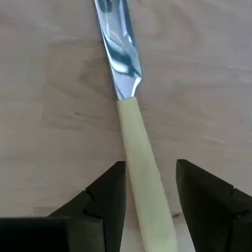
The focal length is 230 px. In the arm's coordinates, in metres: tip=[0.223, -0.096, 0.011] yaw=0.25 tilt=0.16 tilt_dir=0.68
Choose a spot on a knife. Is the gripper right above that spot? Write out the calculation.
Knife: at (130, 111)
Going straight down, the gripper lands at: (143, 155)
Gap right in the image ≈ -0.006 m
Gap up in the image ≈ 0.023 m
Image right, in the arm's axes = (cos(yaw), sin(yaw)) = (cos(0.25), sin(0.25)) = (0.969, 0.247)
Image up, in the arm's axes = (-sin(yaw), cos(yaw)) = (-0.247, 0.969)
Move = gap right × image right + gap up × image up = -0.006 × (0.969, 0.247) + 0.023 × (-0.247, 0.969) = (-0.011, 0.021) m
New position = tip + move = (0.223, -0.096) + (-0.011, 0.021) = (0.212, -0.075) m
Length of the move = √((-0.011)² + 0.021²) = 0.024 m
Lined up (within 0.02 m)? 0.024 ≥ 0.02, so no
